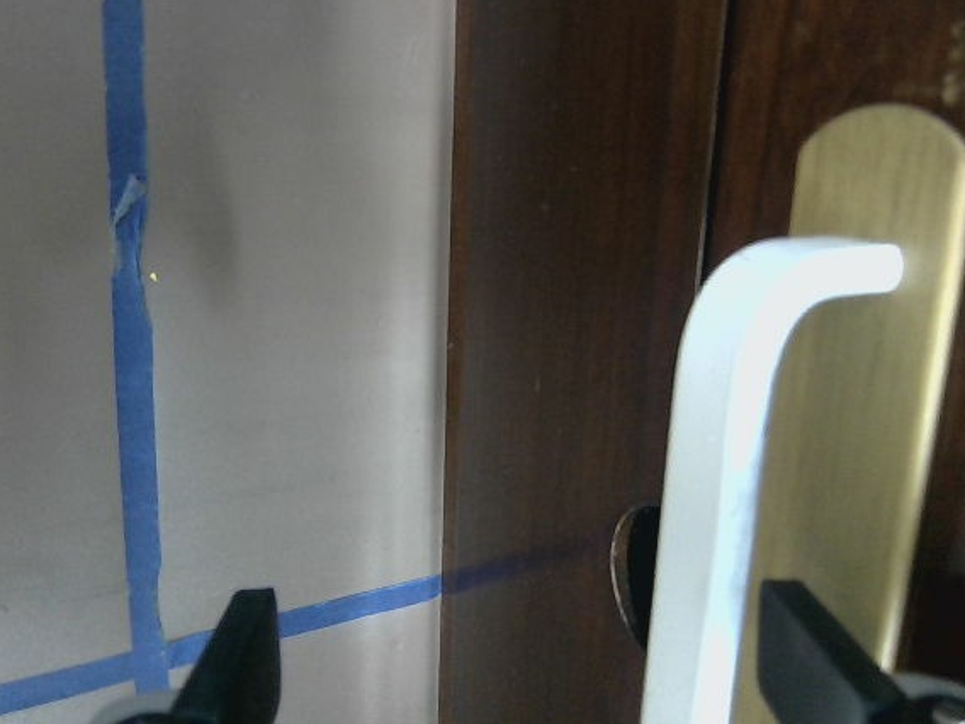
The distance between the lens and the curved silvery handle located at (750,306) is 4.4 in.
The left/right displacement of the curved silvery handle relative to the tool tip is 1.2 in right.
